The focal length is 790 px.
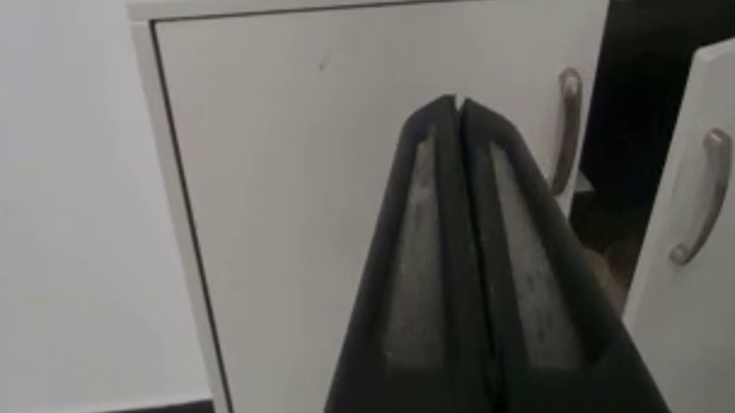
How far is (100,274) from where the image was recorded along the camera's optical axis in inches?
31.79

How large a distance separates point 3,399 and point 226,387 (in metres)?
0.502

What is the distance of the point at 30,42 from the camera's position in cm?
63.8

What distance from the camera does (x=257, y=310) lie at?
480 mm

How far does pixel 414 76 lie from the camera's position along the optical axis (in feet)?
1.303

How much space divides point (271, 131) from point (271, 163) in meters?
0.020

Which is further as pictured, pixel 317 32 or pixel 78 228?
pixel 78 228

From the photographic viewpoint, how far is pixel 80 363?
88.8 centimetres

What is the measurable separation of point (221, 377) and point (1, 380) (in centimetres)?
48.9

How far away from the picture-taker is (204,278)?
17.86 inches

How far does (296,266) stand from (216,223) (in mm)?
60

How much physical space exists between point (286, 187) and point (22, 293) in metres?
0.498

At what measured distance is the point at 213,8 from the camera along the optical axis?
1.153 ft

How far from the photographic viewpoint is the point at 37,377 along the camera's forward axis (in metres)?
0.892

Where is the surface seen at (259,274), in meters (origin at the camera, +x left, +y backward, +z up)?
(0.061, -0.461, -0.038)

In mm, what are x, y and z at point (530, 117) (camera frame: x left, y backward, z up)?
(-89, -426, 49)

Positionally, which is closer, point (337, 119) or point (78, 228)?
point (337, 119)

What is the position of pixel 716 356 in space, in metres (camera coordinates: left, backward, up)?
(-0.256, -0.579, -0.109)

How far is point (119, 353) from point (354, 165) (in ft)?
1.851

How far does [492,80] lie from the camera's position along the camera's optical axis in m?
0.406
